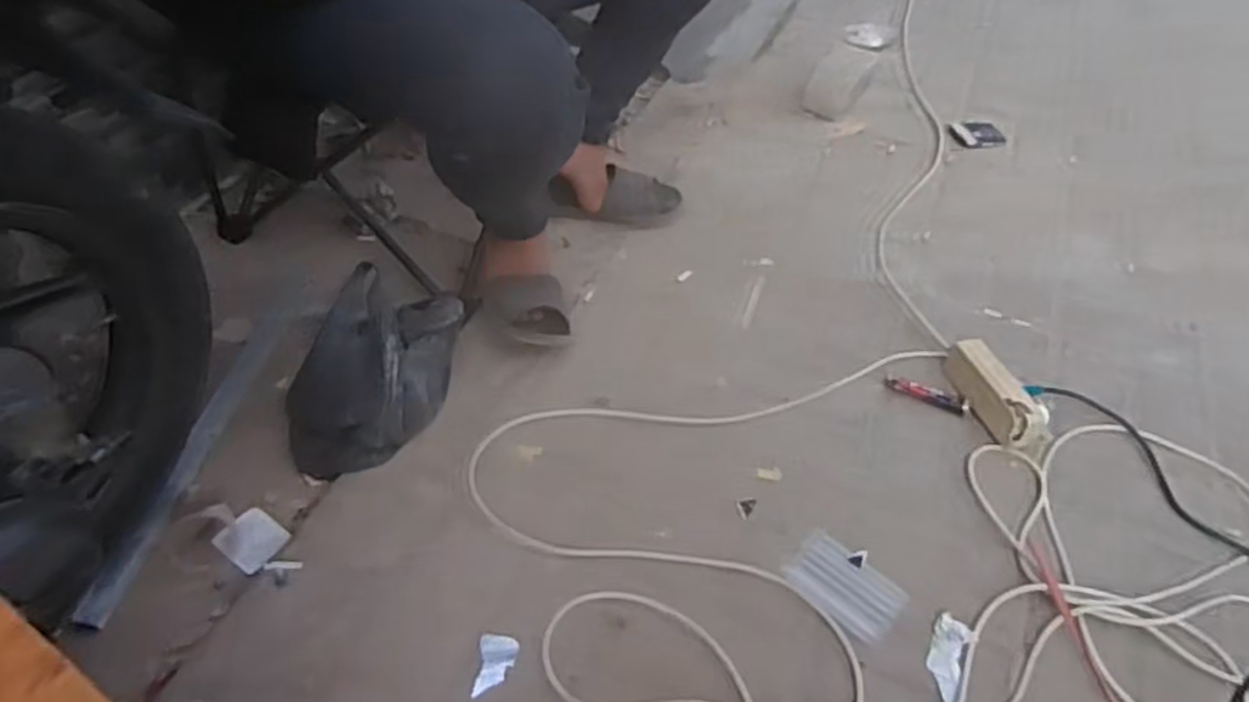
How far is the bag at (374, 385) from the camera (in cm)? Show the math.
Edge pixels: (410, 302), (319, 482)
True size ~ 23.3 cm
Size in pixels = sqrt((410 - 319)**2 + (482 - 302)**2) = 202 px
Focal length ~ 850 px
Depth = focal length * true size / size in pixels = 850 * 23.3 / 202 = 98.0 cm
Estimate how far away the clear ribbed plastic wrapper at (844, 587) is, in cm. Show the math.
Edge pixels: (796, 549), (892, 626)
True size ~ 13.6 cm
Size in pixels = sqrt((892 - 796)**2 + (626 - 549)**2) = 123 px
Depth = focal length * true size / size in pixels = 850 * 13.6 / 123 = 94.0 cm
